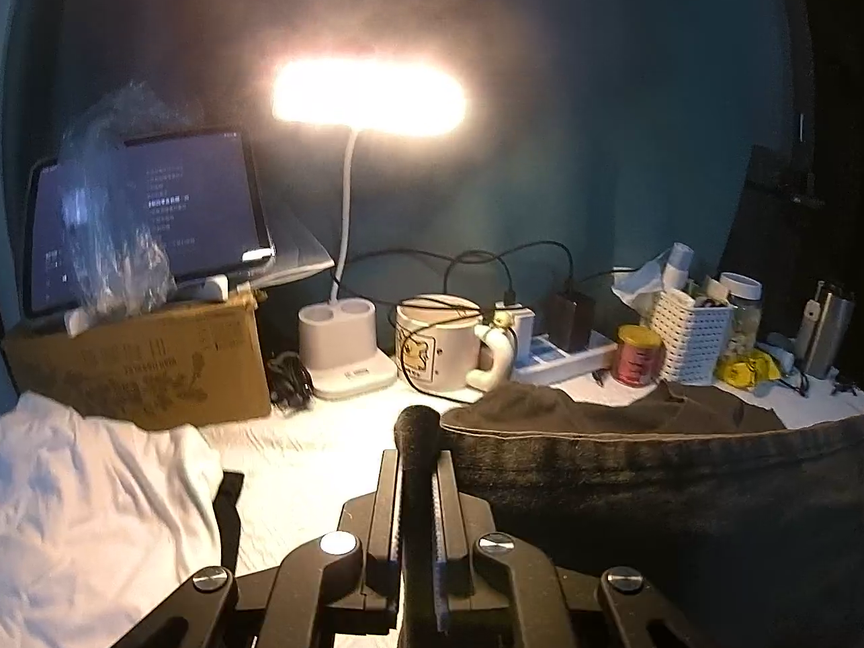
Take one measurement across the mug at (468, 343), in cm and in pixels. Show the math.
Physical size ≈ 12.4 cm
Opposite edges: (396, 343), (512, 343)
Size in pixels = 512 − 396 = 116 px
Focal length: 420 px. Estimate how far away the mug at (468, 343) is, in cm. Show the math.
Distance from the camera = focal length × physical size / size in pixels = 420 × 12.4 / 116 = 44.9 cm
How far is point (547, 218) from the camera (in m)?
0.439
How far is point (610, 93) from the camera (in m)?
0.341
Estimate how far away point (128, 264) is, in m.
0.272
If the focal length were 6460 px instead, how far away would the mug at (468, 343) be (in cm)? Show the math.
Distance from the camera = focal length × physical size / size in pixels = 6460 × 12.4 / 116 = 690.6 cm
